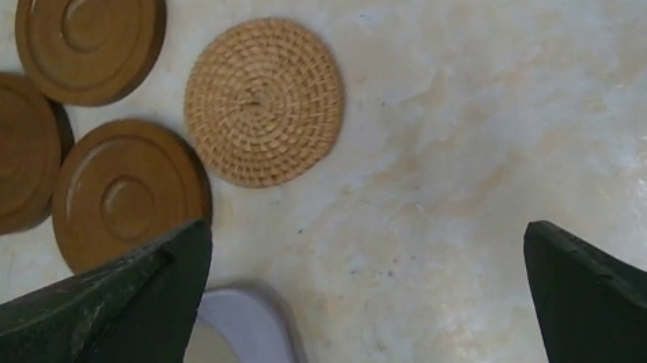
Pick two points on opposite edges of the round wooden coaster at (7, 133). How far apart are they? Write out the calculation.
True size ≈ 10.4 cm
Edge pixels: (8, 74), (8, 231)
Size in pixels = 231 - 74 = 157 px
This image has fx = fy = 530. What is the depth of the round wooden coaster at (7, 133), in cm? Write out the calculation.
Distance from the camera = focal length · true size / size in pixels = 530 · 10.4 / 157 = 35.1 cm
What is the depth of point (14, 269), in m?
0.355
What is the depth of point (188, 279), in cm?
13.3
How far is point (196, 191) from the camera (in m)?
0.309
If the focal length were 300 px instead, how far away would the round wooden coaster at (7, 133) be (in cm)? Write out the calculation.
Distance from the camera = focal length · true size / size in pixels = 300 · 10.4 / 157 = 19.9 cm
